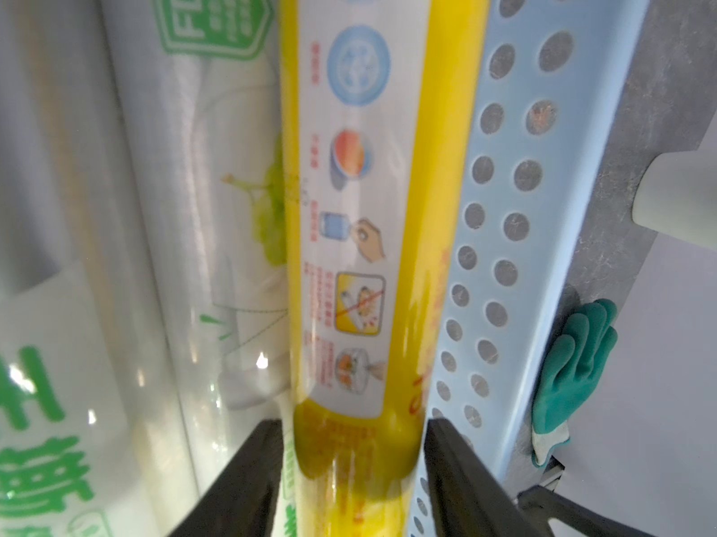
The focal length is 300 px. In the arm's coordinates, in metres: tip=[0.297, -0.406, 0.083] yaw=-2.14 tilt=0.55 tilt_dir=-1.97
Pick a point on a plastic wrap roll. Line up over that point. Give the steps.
Plastic wrap roll: at (193, 53)
Spot straight below the gripper: (347, 434)
Offset right in the image ≈ -0.026 m
Offset up in the image ≈ 0.096 m
Image right, in the arm's axes = (cos(yaw), sin(yaw)) = (cos(-2.14), sin(-2.14)) = (-0.539, -0.842)
Image up, in the arm's axes = (-sin(yaw), cos(yaw)) = (0.842, -0.539)
Move = offset right × image right + offset up × image up = -0.026 × (-0.539, -0.842) + 0.096 × (0.842, -0.539) = (0.095, -0.030) m
New position = tip + move = (0.297, -0.406) + (0.095, -0.030) = (0.392, -0.436) m
Length of the move = √(0.095² + (-0.030)²) = 0.100 m
Lined up before the move (within 0.02 m)? 0.100 ≥ 0.02, so no
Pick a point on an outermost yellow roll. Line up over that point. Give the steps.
Outermost yellow roll: at (358, 450)
Spot straight below the gripper: (347, 434)
Offset right in the image ≈ -0.006 m (as if seen from straight overhead; perspective puts the point's pixel right of the landing spot)
Offset up in the image ≈ 0.014 m (as if seen from straight overhead; perspective puts the point's pixel below the landing spot)
Image right, in the arm's axes = (cos(yaw), sin(yaw)) = (cos(-2.14), sin(-2.14)) = (-0.539, -0.842)
Image up, in the arm's axes = (-sin(yaw), cos(yaw)) = (0.842, -0.539)
Move = offset right × image right + offset up × image up = -0.006 × (-0.539, -0.842) + 0.014 × (0.842, -0.539) = (0.015, -0.002) m
New position = tip + move = (0.297, -0.406) + (0.015, -0.002) = (0.312, -0.408) m
Length of the move = √(0.015² + (-0.002)²) = 0.015 m
Lined up before the move (within 0.02 m)? 0.015 < 0.02, so yes
